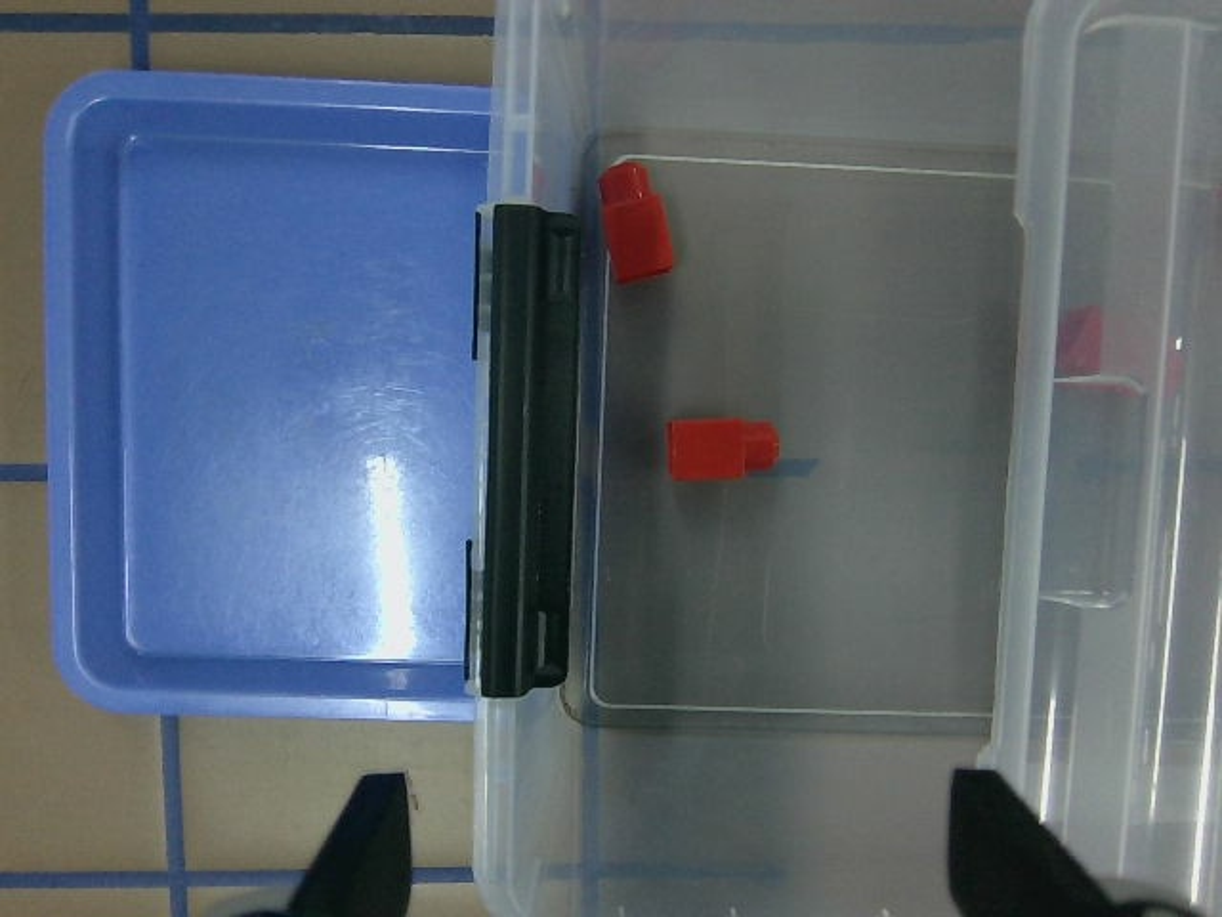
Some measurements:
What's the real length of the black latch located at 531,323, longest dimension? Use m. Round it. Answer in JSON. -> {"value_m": 0.18}
